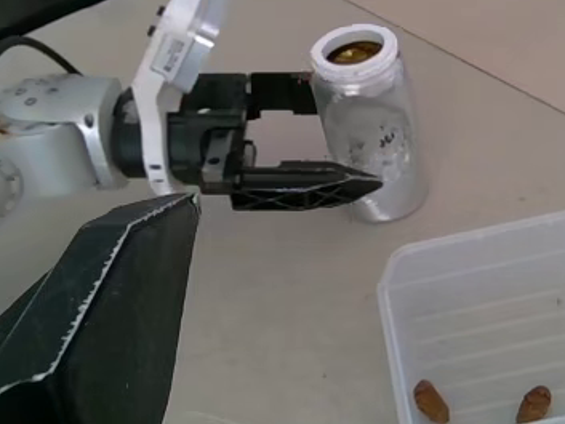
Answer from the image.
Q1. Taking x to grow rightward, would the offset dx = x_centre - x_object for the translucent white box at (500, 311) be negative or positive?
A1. Negative

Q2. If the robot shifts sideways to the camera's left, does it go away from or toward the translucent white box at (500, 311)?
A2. Away from

